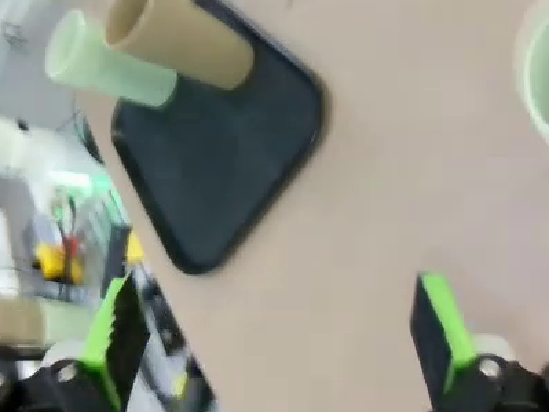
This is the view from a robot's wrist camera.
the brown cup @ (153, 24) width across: 6.9 centimetres
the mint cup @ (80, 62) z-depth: 54.8 centimetres
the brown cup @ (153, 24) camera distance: 45.7 centimetres
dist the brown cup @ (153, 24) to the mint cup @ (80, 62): 14.4 centimetres
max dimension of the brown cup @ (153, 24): 17.0 centimetres
